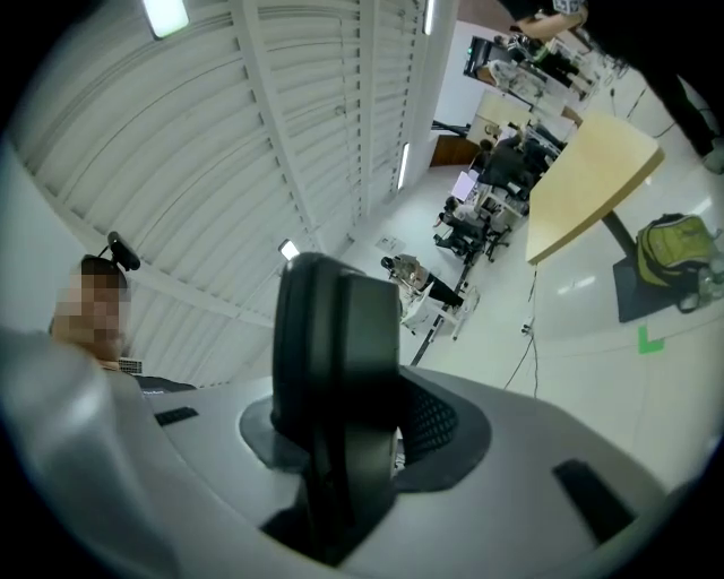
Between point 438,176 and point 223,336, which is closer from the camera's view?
point 223,336

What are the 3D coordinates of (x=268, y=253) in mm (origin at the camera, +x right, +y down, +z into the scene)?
(-1416, -461, 2330)

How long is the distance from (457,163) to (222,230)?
7.471 m

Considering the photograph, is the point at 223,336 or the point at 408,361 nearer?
the point at 223,336

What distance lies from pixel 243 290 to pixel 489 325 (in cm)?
335.5

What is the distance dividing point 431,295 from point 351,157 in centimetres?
283.0

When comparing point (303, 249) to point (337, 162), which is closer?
point (337, 162)

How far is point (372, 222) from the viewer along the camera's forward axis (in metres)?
4.238

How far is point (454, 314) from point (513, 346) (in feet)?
5.921

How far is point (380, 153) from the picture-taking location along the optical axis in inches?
120.72

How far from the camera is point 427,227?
4.152 metres

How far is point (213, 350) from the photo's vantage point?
2193 mm

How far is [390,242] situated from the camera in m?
3.979

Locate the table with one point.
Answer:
[588,187]

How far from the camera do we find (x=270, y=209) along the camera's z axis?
1.918 metres

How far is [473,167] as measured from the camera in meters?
1.620

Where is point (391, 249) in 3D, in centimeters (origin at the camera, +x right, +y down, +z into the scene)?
(66.0, -83.0, 390.5)

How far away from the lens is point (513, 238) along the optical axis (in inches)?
85.62
